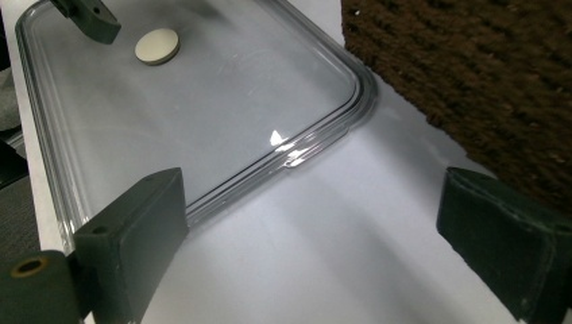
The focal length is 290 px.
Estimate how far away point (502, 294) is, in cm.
7.0
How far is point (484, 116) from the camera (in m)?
0.130
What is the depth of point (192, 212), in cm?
16.2
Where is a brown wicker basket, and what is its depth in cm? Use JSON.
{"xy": [486, 81], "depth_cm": 12.1}
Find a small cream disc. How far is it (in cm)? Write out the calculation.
Pixel: (158, 45)
Edges: (136, 57), (178, 36)
Span in pixels = √((178 − 136)² + (57 − 36)²) = 47 px
Physical span ≈ 3.6 cm
Depth = focal length × physical span ÷ span in pixels = 290 × 3.6 ÷ 47 = 22.2 cm
